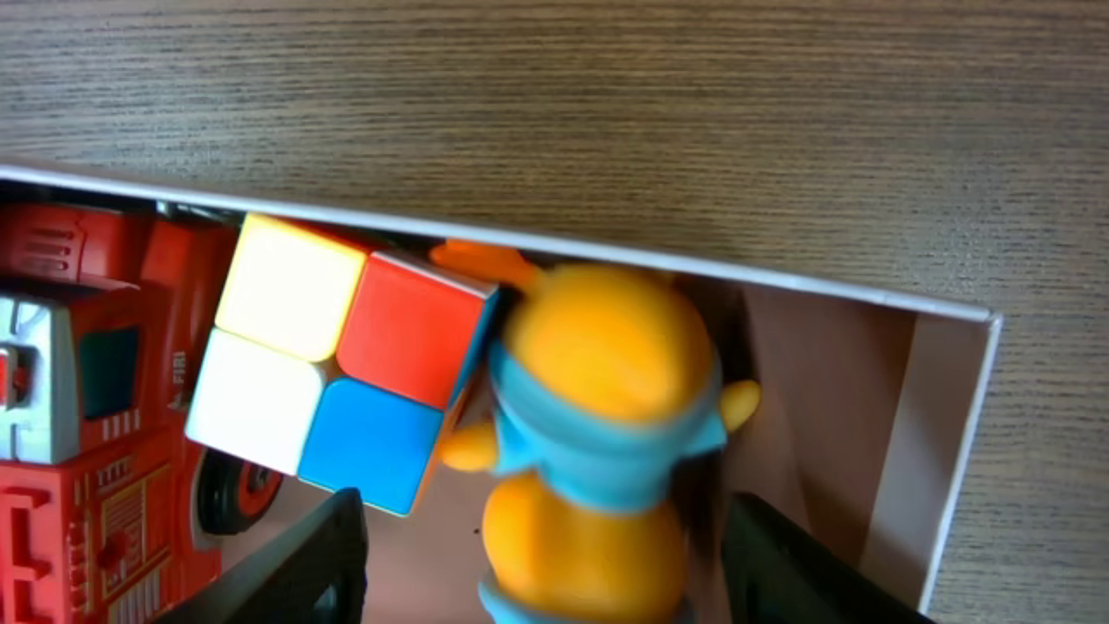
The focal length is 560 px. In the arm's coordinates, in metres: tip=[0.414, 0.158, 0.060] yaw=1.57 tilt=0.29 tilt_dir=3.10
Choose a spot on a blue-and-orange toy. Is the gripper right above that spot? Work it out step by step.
Blue-and-orange toy: at (617, 406)
Spot straight below the gripper: (547, 464)
Gap right in the picture: about 0.014 m
Gap up in the picture: about 0.013 m
Picture right, in the arm's axes = (cos(yaw), sin(yaw)) = (cos(1.57), sin(1.57)) = (0.001, 1.000)
Picture up, in the arm's axes = (-sin(yaw), cos(yaw)) = (-1.000, 0.001)
Move = gap right * picture right + gap up * picture up = 0.014 * (0.001, 1.000) + 0.013 * (-1.000, 0.001) = (-0.013, 0.014) m
Target = tip + move = (0.414, 0.158) + (-0.013, 0.014) = (0.401, 0.172) m
Length of the move = sqrt((-0.013)^2 + 0.014^2) = 0.019 m
Lined up (within 0.02 m)? 0.019 < 0.02, so yes
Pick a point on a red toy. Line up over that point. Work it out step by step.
Red toy: at (116, 493)
Spot straight below the gripper: (547, 464)
Gap right in the picture: about -0.088 m
Gap up in the picture: about -0.006 m
Picture right, in the arm's axes = (cos(yaw), sin(yaw)) = (cos(1.57), sin(1.57)) = (0.001, 1.000)
Picture up, in the arm's axes = (-sin(yaw), cos(yaw)) = (-1.000, 0.001)
Move = gap right * picture right + gap up * picture up = -0.088 * (0.001, 1.000) + (-0.006) * (-1.000, 0.001) = (0.006, -0.088) m
Target = tip + move = (0.414, 0.158) + (0.006, -0.088) = (0.420, 0.070) m
Length of the move = sqrt(0.006^2 + (-0.088)^2) = 0.088 m
Lined up to begin with (within 0.02 m)? 0.088 >= 0.02, so no
